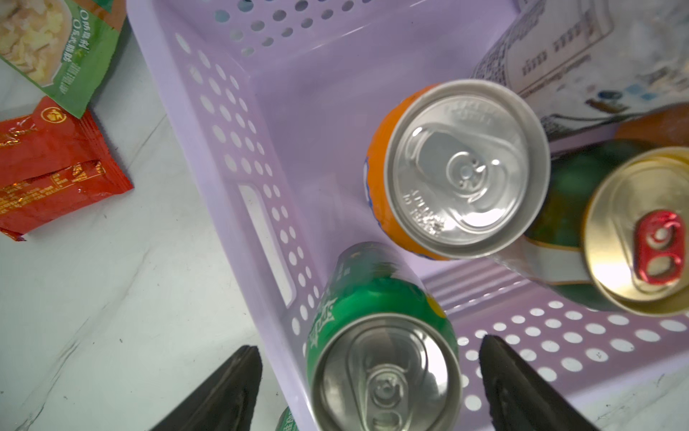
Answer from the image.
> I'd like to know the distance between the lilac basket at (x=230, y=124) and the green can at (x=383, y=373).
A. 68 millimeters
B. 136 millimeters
B
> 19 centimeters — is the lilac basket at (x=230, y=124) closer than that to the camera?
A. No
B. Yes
B
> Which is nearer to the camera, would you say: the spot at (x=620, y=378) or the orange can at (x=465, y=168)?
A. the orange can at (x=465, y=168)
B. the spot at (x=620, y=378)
A
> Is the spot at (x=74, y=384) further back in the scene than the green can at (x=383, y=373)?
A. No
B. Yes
B
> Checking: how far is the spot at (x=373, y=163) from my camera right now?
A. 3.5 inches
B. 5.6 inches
A
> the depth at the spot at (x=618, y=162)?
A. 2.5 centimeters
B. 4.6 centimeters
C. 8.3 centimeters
C
